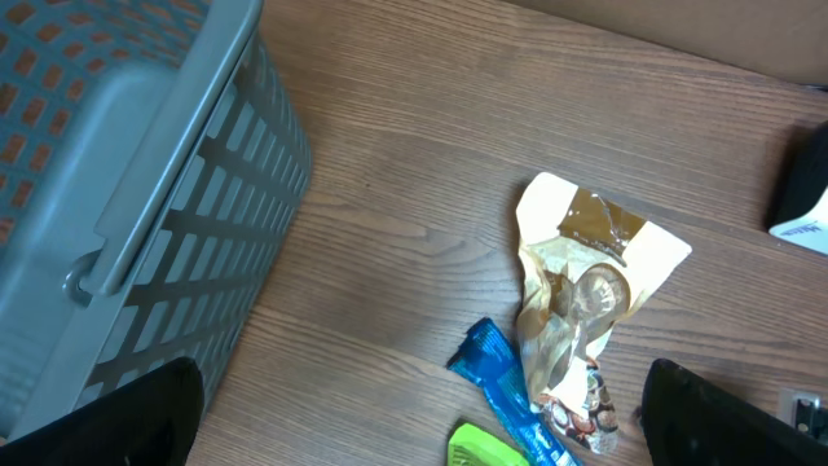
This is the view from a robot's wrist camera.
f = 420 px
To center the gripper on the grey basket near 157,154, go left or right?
left
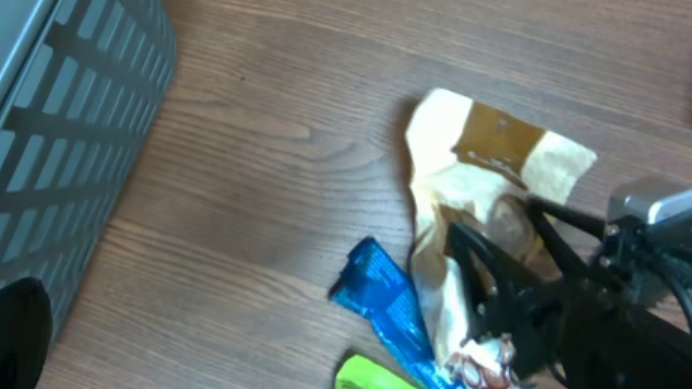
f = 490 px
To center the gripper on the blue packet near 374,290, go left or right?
right
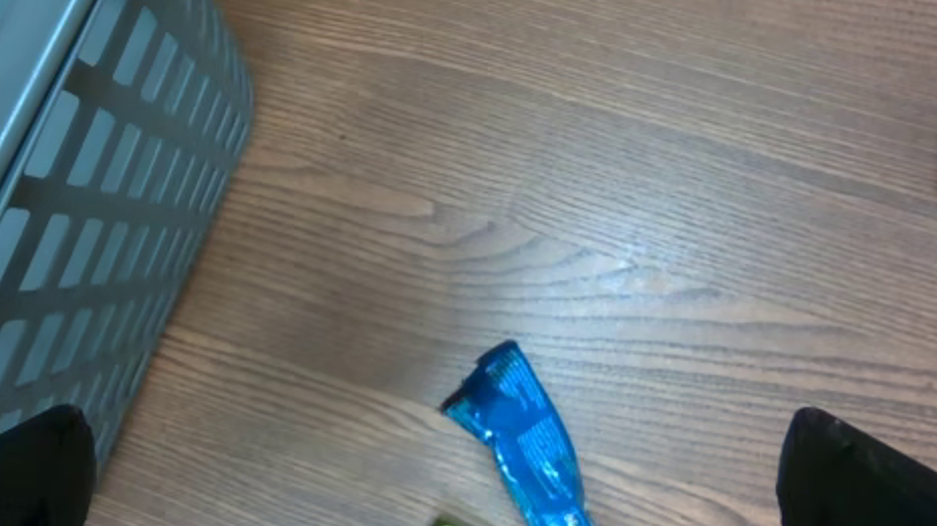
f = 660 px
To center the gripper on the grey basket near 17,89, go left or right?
left
